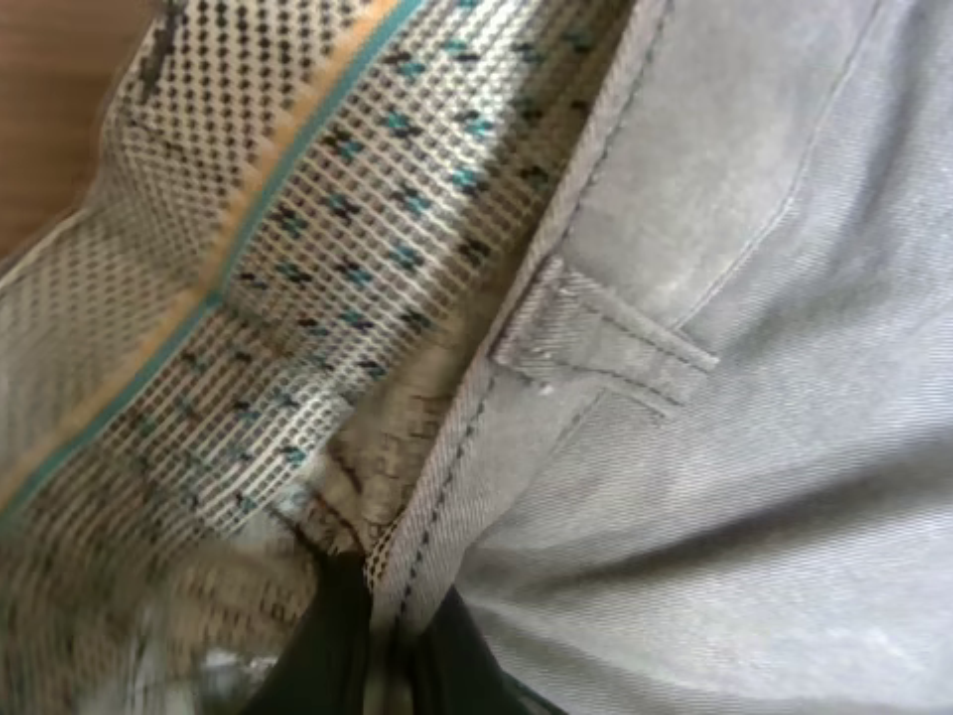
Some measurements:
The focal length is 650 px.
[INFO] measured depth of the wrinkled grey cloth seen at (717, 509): 12 centimeters
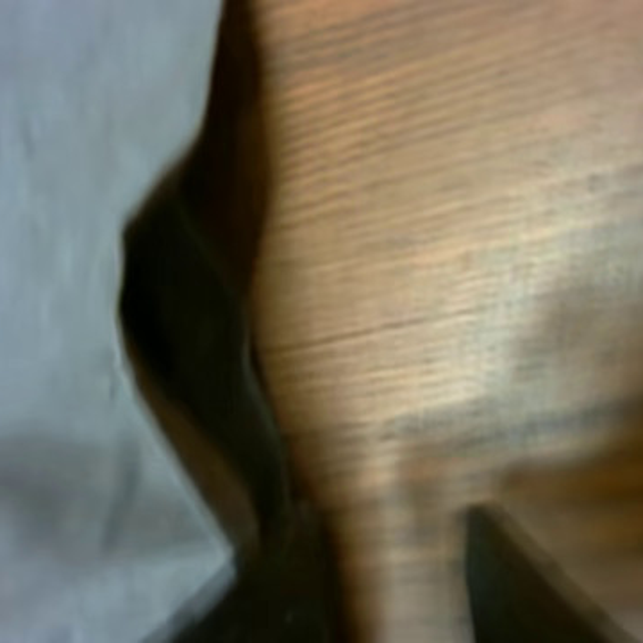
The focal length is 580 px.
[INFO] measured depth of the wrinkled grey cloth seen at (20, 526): 16 centimeters
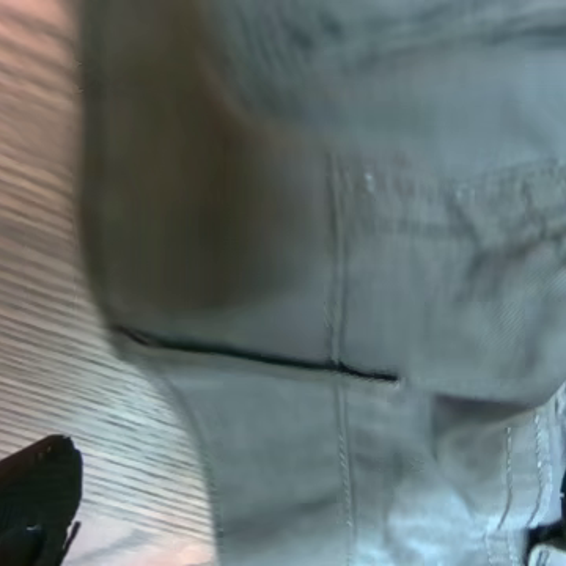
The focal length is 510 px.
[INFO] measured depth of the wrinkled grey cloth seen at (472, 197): 15 centimeters
